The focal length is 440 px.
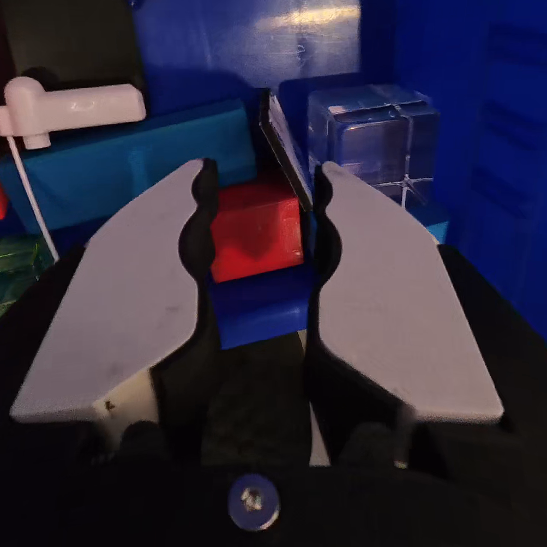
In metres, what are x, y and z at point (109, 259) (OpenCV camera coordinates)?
(-0.033, -0.004, 0.090)

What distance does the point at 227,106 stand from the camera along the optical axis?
0.504ft

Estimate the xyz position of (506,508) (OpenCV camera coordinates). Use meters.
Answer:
(0.028, 0.027, 0.059)

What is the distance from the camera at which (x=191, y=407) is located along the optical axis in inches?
3.11

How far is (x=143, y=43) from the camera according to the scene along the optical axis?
14.3cm

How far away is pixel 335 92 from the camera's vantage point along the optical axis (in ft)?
0.53

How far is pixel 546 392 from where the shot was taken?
0.07 metres

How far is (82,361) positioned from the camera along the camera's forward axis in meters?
0.07

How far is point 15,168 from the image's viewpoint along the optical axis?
146mm

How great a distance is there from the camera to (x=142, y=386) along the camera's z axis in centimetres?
7.0

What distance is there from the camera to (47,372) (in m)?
0.07
